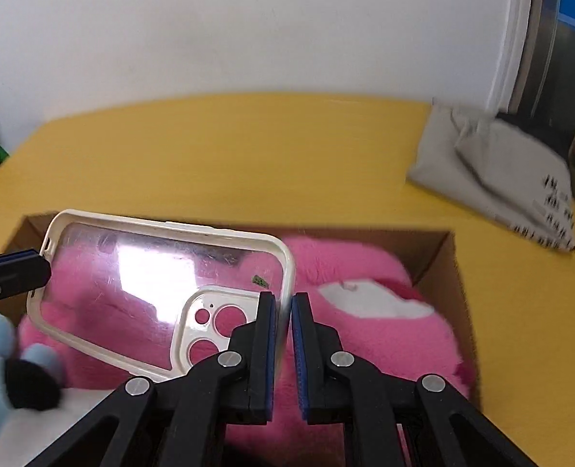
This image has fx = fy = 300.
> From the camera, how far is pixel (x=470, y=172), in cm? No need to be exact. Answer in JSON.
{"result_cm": 37}
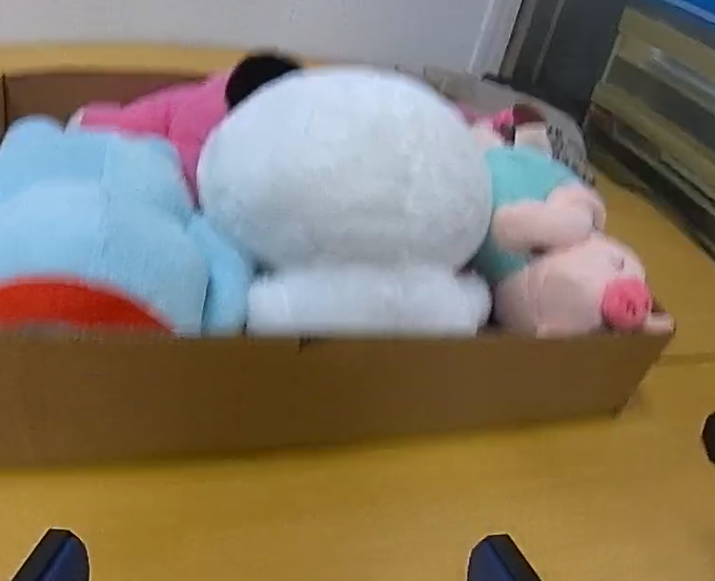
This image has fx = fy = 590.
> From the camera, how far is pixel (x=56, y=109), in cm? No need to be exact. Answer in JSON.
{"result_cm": 43}
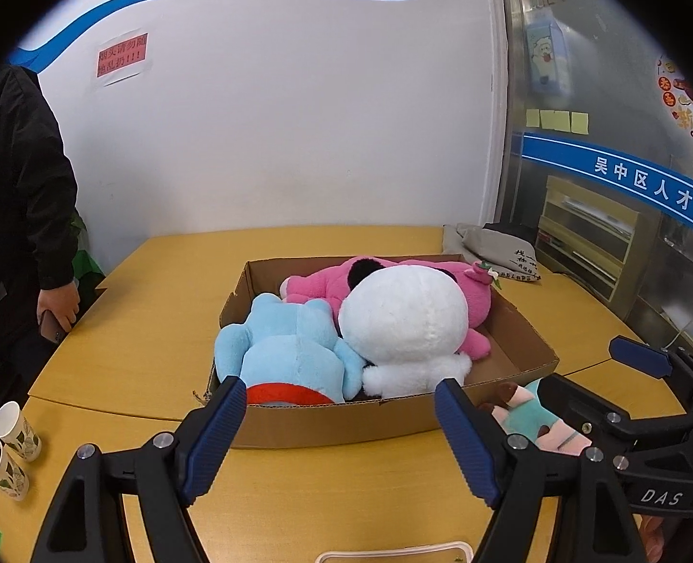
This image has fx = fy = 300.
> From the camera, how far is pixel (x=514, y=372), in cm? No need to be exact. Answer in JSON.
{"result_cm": 41}
